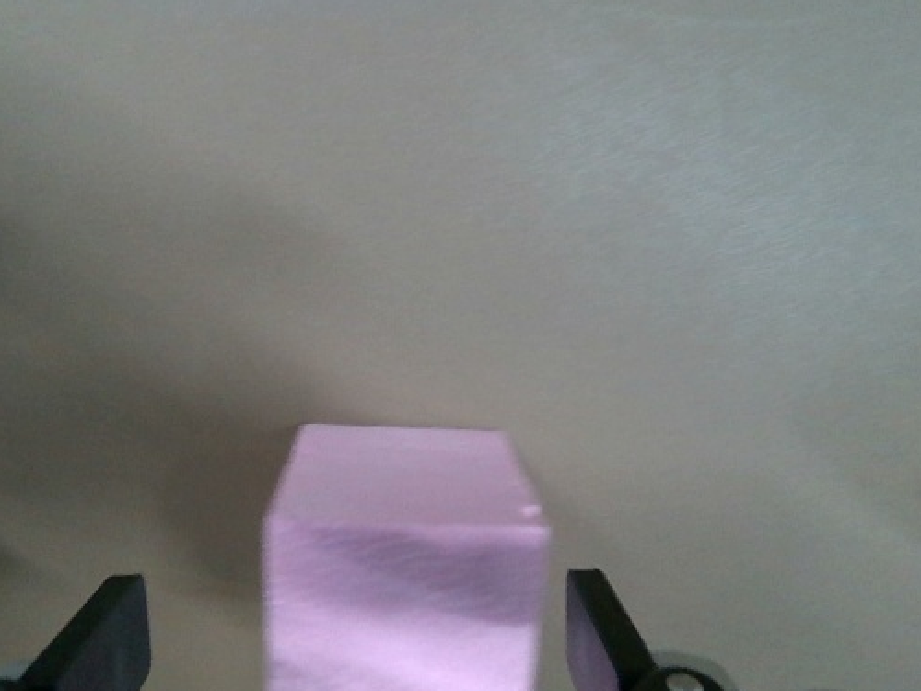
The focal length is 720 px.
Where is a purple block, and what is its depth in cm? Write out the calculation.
Position in the image: (408, 533)
Edges: (263, 590), (541, 593)
Size in pixels = √((541 - 263)² + (593 - 590)²) = 278 px
Actual size ≈ 6.0 cm
Distance = focal length · actual size / size in pixels = 720 · 6.0 / 278 = 15.5 cm
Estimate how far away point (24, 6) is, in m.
0.19
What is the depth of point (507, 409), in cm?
21.2
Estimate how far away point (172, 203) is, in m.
0.20
